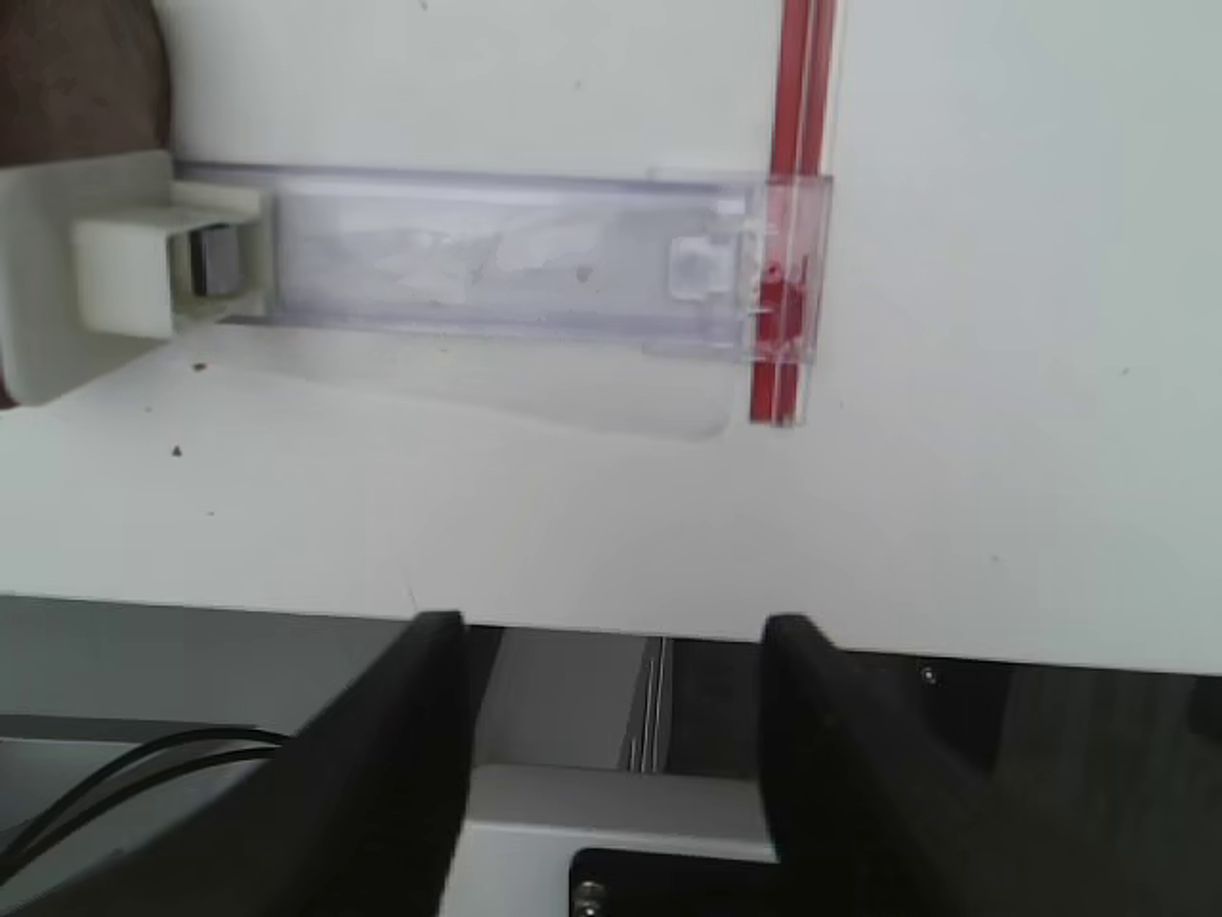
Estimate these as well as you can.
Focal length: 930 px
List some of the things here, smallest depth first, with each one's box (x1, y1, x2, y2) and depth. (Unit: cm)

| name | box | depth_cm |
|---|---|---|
| brown round object | [0, 0, 170, 166] | 15.5 |
| clear plastic tray | [185, 166, 831, 363] | 19.7 |

